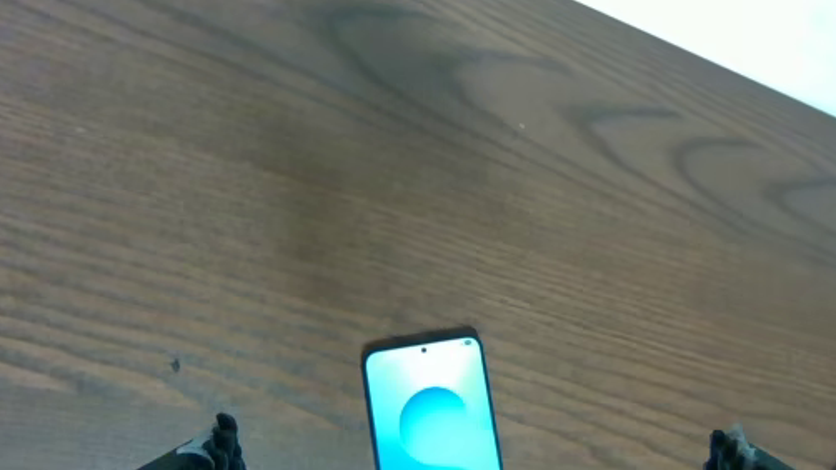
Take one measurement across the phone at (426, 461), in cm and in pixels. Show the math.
True size ≈ 7.3 cm
Edges: (376, 469), (498, 450)
Size in pixels = √((498 - 376)² + (469 - 450)²) = 123 px
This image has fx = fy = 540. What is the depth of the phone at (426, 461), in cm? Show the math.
Depth = focal length · true size / size in pixels = 540 · 7.3 / 123 = 32.0 cm
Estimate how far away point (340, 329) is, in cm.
32.0
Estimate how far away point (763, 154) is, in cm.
47.8
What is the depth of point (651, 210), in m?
0.420
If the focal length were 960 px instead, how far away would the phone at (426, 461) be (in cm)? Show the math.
Depth = focal length · true size / size in pixels = 960 · 7.3 / 123 = 57.0 cm
